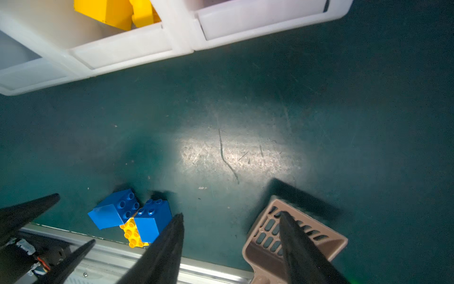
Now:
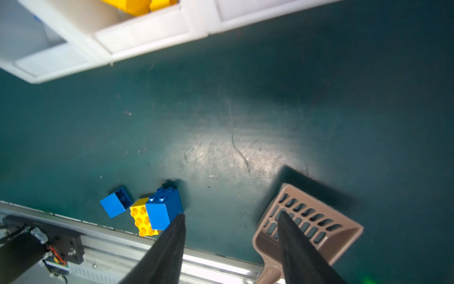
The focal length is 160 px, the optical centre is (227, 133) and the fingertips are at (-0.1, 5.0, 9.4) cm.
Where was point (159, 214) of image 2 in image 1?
[148, 227]
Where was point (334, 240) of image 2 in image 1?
[321, 250]
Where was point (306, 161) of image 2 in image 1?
[294, 173]
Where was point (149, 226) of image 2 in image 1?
[139, 238]
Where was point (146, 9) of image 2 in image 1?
[128, 22]
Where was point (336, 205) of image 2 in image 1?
[323, 216]
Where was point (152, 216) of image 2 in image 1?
[141, 229]
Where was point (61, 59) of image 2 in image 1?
[38, 73]
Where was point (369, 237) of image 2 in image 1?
[354, 246]
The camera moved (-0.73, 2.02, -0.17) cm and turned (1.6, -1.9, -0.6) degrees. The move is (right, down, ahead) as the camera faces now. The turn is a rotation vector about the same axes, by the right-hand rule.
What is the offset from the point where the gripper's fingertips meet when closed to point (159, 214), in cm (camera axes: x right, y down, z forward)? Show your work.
Same point in image 1: (148, 227)
Lens distortion: small
Without the rotation = (148, 227) rotated by (-1.6, 1.9, 0.6) degrees = (152, 231)
Disparity in y = 231 - 214 = 17 px
Pixels from centre = 231 - 133 = 98 px
Depth = (focal length · move down - pixels from centre · move ahead) / disparity = (160 · 2.02 - 98 · (-0.17)) / 17 = (323.2 - (-16.66)) / 17 = 339.86 / 17 = 20.0 cm
Right of the camera ≈ -8.5 cm
Down from the camera ≈ 9.5 cm
From the fingertips = (right, down, depth) - fingertips = (-8.5, 9.5, 20.0) - (-0.1, 5.0, 9.4) = (-8.4, 4.5, 10.6) cm
Would closing now pinch that exact spot? no
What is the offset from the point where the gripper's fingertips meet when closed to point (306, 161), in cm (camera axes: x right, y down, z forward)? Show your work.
Same point in image 1: (294, 173)
Lens distortion: small
Without the rotation = (294, 173) rotated by (-1.6, 1.9, 0.6) degrees = (300, 179)
Disparity in y = 179 - 161 = 18 px
Pixels from centre = 179 - 133 = 46 px
Depth = (focal length · move down - pixels from centre · move ahead) / disparity = (160 · 2.02 - 46 · (-0.17)) / 18 = (323.2 - (-7.82)) / 18 = 331.02 / 18 = 18.4 cm
Right of the camera = (x - centre x) · depth / focal length = (306 - 227) · 18.4 / 160 = 9.1 cm
Down from the camera = (y - centre y) · depth / focal length = (161 - 133) · 18.4 / 160 = 3.2 cm
From the fingertips = (right, down, depth) - fingertips = (9.1, 3.2, 18.4) - (-0.1, 5.0, 9.4) = (9.2, -1.8, 9.0) cm
Would closing now pinch that exact spot? no
